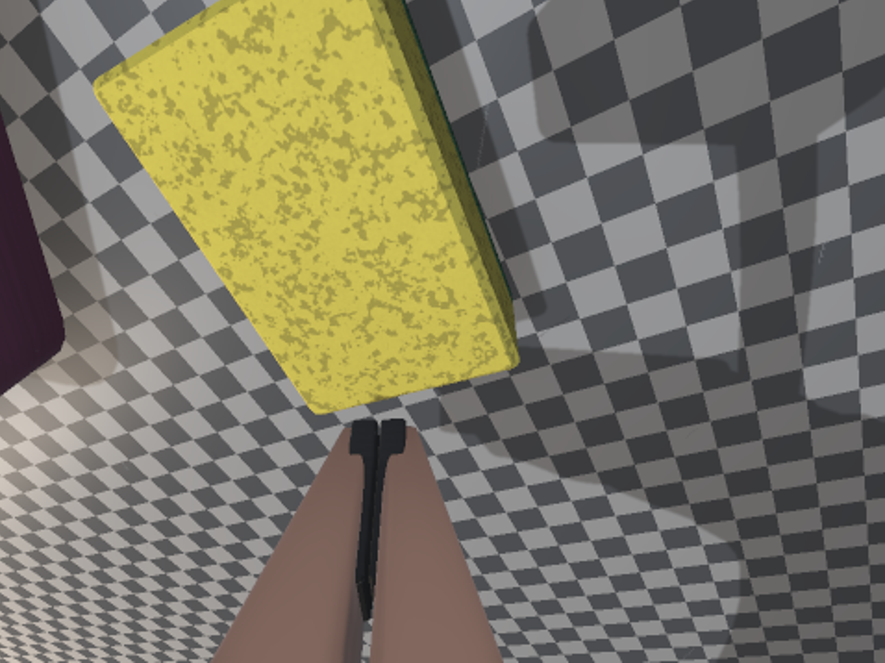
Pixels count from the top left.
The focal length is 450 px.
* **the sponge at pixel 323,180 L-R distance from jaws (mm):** 10 left
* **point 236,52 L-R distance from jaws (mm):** 23 left
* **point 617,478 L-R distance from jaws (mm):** 81 right
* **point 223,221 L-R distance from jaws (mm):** 32 left
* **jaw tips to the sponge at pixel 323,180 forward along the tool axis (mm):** 11
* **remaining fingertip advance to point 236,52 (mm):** 14
